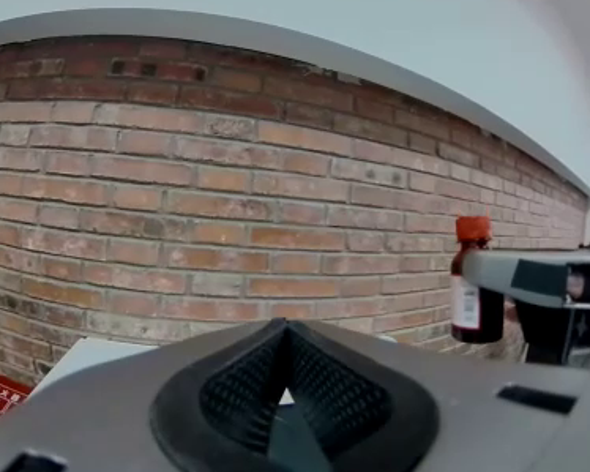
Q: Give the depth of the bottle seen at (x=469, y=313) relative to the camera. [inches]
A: Roughly 6.4 inches.
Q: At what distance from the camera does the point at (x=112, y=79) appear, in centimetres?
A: It's about 37.4 centimetres away.
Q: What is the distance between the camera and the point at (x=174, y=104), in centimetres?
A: Estimated at 42.7 centimetres.
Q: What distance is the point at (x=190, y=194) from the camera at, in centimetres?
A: It's 46.8 centimetres away.
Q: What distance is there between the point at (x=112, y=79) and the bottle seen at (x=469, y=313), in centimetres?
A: roughly 70.3 centimetres
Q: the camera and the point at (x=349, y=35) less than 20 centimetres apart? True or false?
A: False
